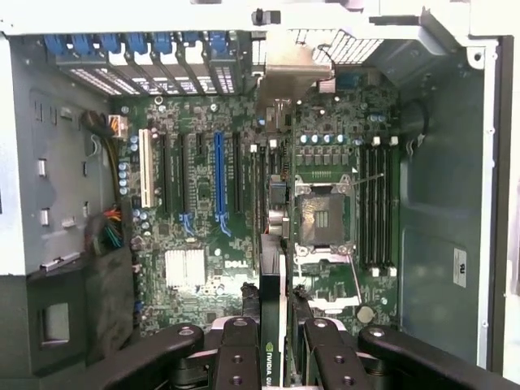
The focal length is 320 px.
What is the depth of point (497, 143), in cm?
21.9
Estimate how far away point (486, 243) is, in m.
0.22
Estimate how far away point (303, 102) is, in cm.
36.2
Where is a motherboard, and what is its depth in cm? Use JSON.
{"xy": [203, 168], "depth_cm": 36.5}
